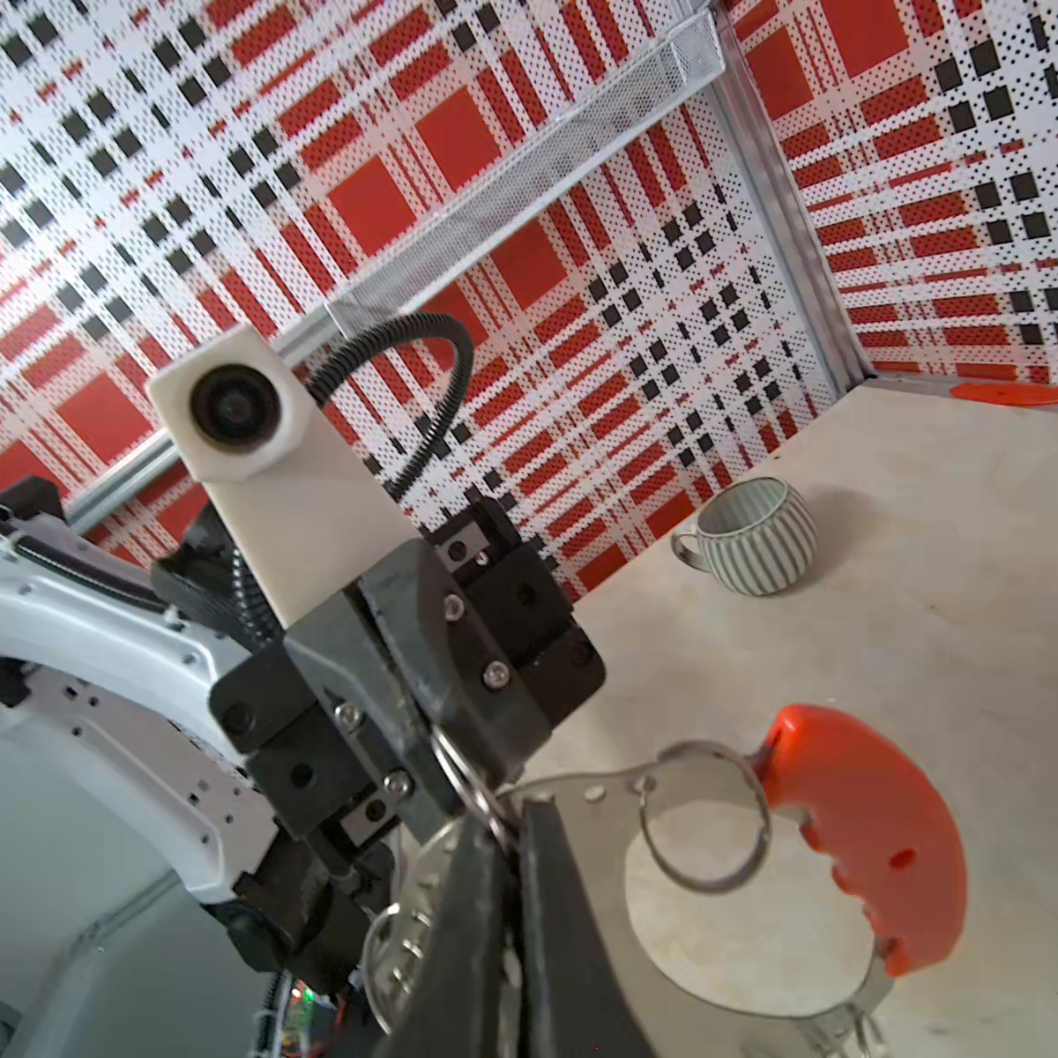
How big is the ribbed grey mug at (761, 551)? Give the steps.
True size ~ 10.5 cm
Endpoints: (713, 498), (790, 584)
Size in pixels = sqrt((790 - 713)**2 + (584 - 498)**2) = 115 px
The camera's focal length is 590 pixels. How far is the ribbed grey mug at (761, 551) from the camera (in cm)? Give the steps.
Distance from the camera = focal length * true size / size in pixels = 590 * 10.5 / 115 = 53.9 cm
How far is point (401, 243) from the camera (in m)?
0.621
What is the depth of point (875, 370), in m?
0.767
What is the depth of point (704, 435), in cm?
78.9
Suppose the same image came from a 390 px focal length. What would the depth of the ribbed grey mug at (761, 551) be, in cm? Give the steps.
Distance from the camera = focal length * true size / size in pixels = 390 * 10.5 / 115 = 35.6 cm
